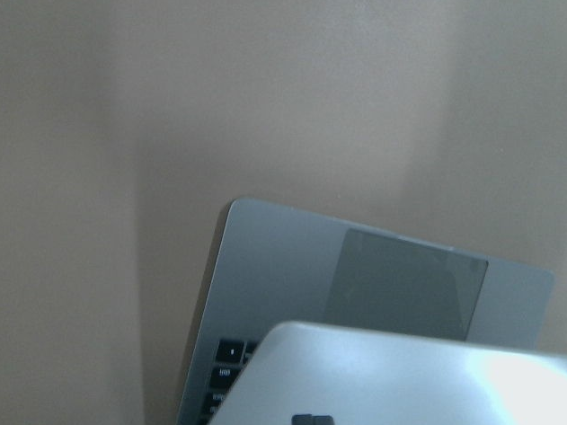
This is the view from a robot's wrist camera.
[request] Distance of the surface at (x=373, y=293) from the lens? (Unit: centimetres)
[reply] 31.3
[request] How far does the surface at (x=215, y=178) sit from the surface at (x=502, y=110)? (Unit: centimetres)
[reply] 23.6
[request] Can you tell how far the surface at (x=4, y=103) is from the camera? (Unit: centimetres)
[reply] 22.4
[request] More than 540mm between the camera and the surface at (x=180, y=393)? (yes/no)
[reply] no
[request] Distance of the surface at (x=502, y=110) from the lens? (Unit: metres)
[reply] 0.334
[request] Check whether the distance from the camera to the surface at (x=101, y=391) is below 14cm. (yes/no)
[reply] no
